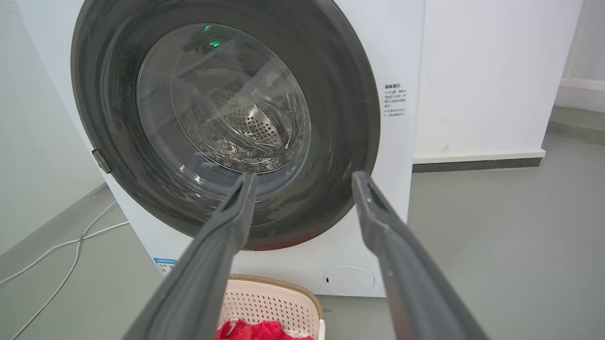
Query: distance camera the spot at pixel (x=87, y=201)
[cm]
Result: About 120.2 cm.
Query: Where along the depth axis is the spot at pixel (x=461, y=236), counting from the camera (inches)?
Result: Maybe 29.4 in.
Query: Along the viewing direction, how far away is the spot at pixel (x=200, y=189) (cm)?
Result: The spot at pixel (x=200, y=189) sits about 48.6 cm away.
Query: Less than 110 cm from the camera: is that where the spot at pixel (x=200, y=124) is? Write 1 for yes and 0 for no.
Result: 1
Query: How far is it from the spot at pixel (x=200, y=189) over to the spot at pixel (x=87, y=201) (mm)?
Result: It comes to 1138 mm.
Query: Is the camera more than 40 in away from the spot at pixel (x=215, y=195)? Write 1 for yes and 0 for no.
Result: 0
